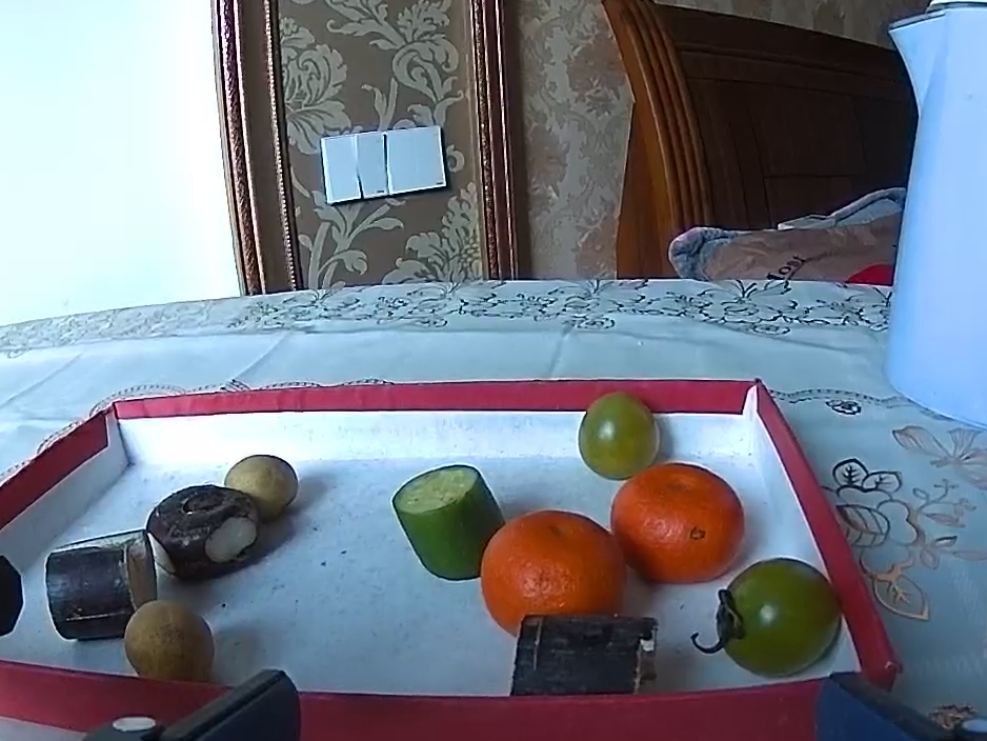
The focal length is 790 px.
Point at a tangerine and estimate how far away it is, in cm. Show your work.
Position in the image: (548, 558)
Edge pixels: (481, 583), (620, 552)
Apparent size = √((620 - 481)² + (583 - 552)²) = 142 px
Actual size ≈ 4.2 cm
Depth = focal length × actual size / apparent size = 790 × 4.2 / 142 = 23.4 cm
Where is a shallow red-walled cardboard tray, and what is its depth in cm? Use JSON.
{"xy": [752, 724], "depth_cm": 17.4}
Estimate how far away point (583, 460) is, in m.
0.330
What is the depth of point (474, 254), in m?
1.119
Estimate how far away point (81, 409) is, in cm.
45.2
